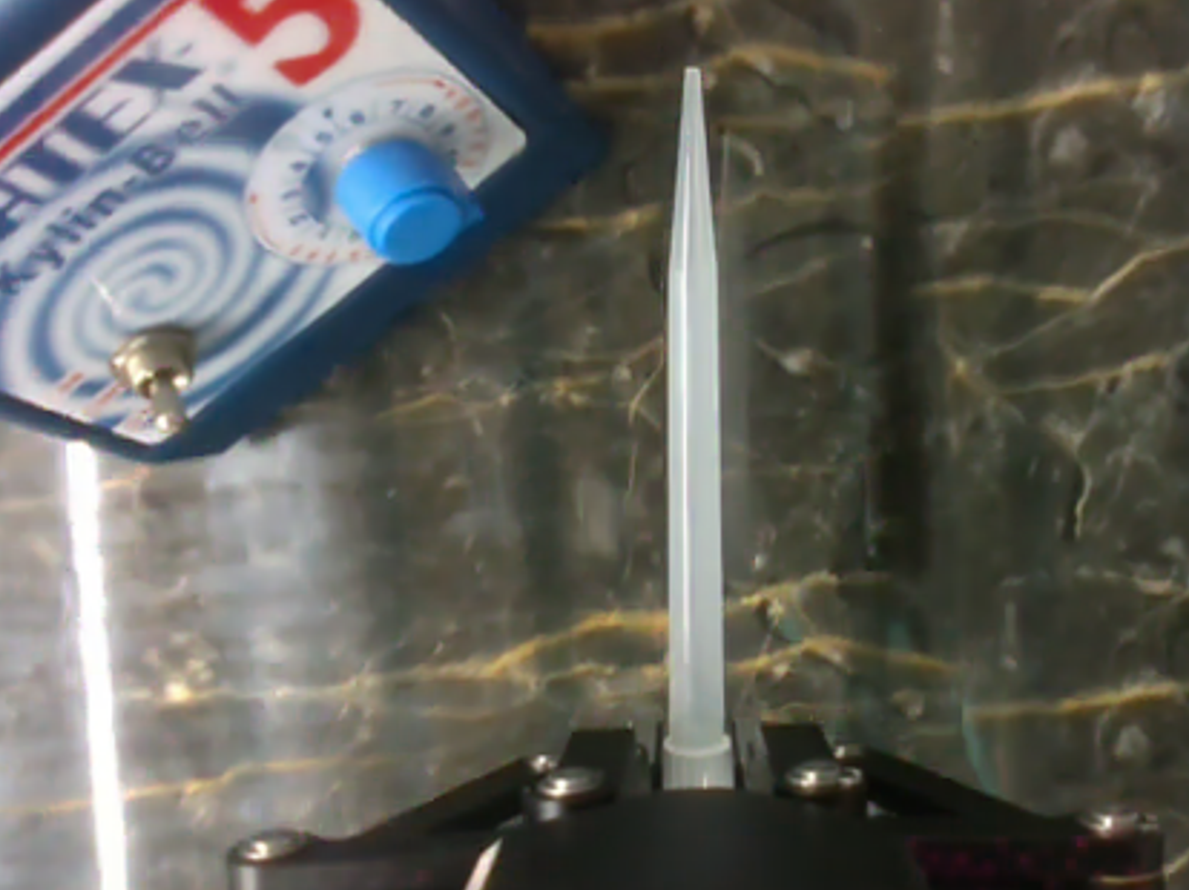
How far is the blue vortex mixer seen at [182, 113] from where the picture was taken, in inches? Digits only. 8.5
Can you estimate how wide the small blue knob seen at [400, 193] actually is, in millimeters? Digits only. 21
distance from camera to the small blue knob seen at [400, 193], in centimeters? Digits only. 23.9
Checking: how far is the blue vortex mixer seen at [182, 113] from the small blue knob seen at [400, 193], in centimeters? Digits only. 3.9
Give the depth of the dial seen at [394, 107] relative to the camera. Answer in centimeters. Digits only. 24.2
